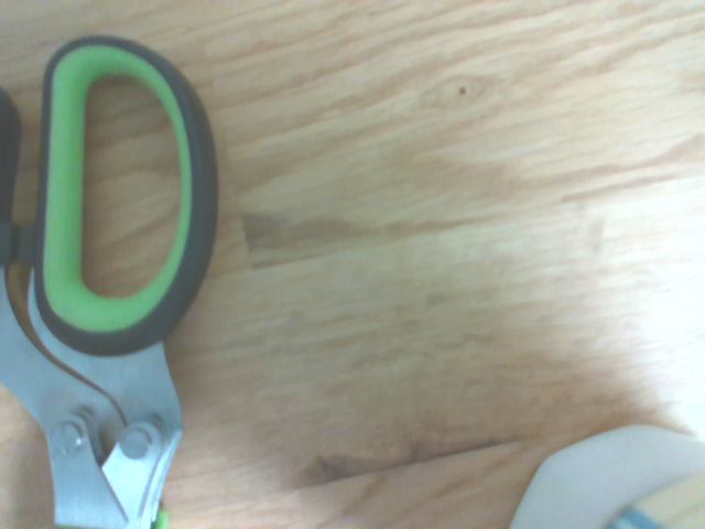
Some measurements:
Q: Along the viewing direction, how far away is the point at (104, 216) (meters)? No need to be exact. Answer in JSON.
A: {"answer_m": 0.15}
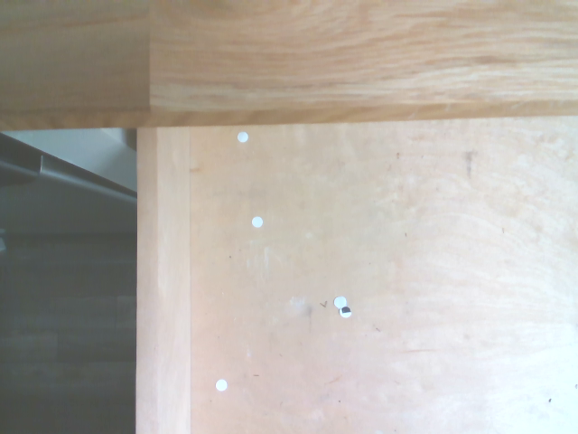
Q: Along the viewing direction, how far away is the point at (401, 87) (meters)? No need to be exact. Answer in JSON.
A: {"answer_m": 0.21}
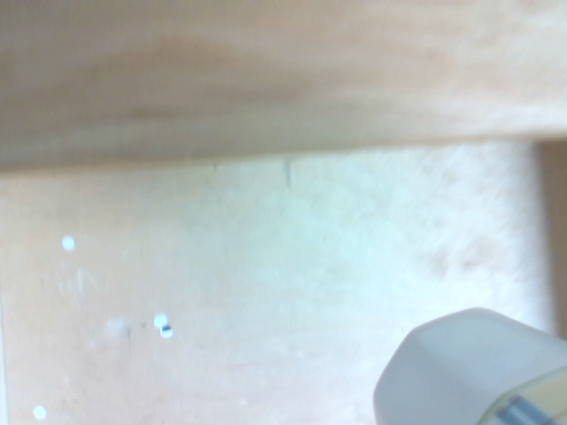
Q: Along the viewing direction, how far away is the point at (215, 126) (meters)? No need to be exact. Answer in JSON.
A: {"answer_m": 0.19}
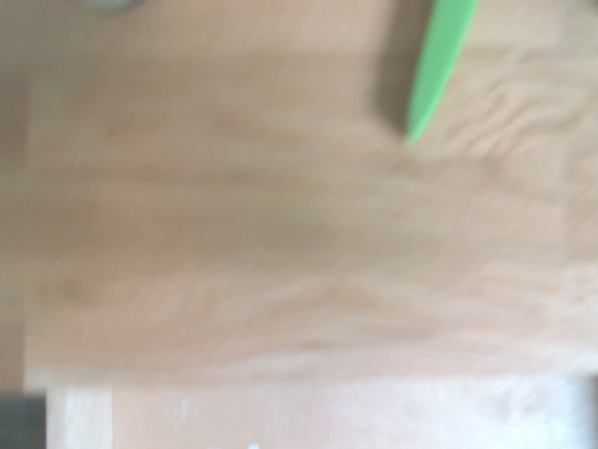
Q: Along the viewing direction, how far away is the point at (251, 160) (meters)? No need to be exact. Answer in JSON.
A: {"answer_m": 0.26}
